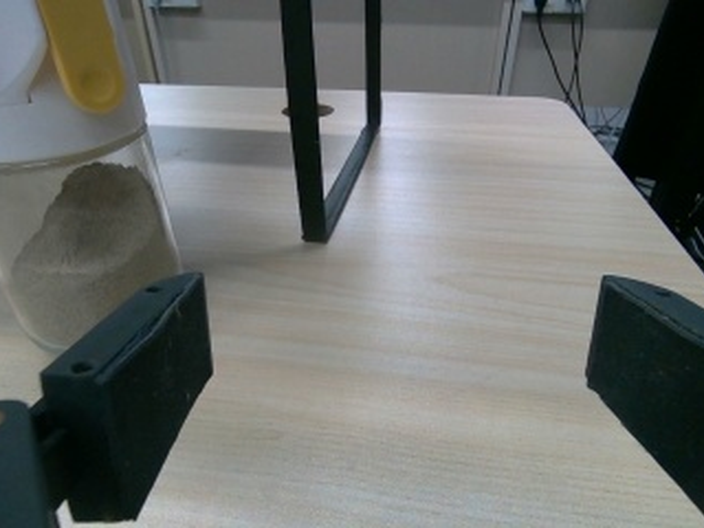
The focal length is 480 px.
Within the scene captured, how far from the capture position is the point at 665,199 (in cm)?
95.8

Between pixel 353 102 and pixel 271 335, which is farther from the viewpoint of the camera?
pixel 353 102

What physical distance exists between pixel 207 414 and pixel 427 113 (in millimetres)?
466

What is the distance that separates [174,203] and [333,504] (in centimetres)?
28.0

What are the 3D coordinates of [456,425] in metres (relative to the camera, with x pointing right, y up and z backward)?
(0.046, -0.071, -0.209)

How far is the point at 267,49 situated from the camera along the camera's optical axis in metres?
1.45

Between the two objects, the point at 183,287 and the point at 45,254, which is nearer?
the point at 183,287

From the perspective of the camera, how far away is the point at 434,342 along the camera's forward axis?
0.827 feet

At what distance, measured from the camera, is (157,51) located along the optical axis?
149.9 cm

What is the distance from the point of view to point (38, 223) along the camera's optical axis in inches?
8.00

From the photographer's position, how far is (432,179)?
0.42 metres

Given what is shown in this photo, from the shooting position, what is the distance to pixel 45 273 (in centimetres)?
21.4

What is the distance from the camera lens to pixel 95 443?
0.215 feet

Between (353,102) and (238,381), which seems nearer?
(238,381)

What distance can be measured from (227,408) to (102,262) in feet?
0.29

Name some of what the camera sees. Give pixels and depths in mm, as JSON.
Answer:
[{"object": "table", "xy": [460, 306], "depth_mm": 276}, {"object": "rack leg", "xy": [313, 141], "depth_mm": 289}, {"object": "grey spice jar", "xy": [53, 166], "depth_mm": 192}]

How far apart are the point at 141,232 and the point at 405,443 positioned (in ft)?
0.51

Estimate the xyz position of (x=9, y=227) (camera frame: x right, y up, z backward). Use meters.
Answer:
(-0.146, 0.016, -0.203)
